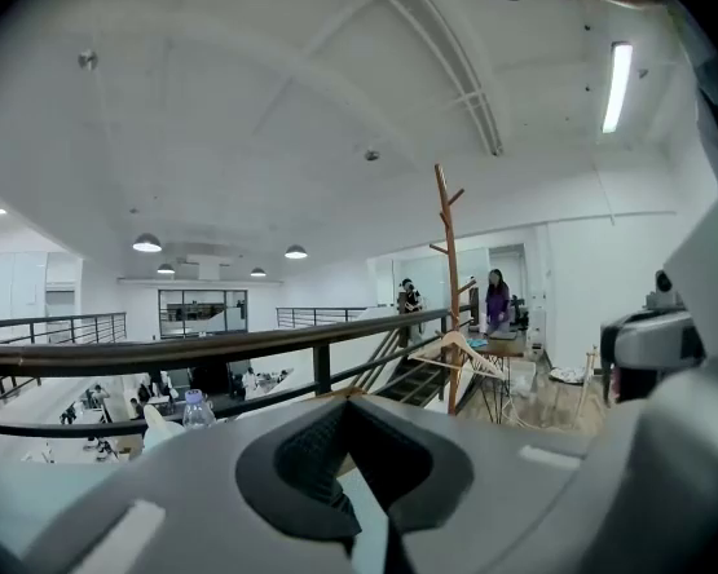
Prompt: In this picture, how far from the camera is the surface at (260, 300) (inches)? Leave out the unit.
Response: 280

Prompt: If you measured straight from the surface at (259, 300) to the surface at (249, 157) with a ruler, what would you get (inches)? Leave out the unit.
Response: 214

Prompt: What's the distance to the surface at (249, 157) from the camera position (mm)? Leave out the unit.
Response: 2965

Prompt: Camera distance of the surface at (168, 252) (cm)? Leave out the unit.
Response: 465

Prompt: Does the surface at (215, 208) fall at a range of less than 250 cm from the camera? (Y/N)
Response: N

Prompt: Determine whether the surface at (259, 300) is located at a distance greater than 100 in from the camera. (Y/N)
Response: Y

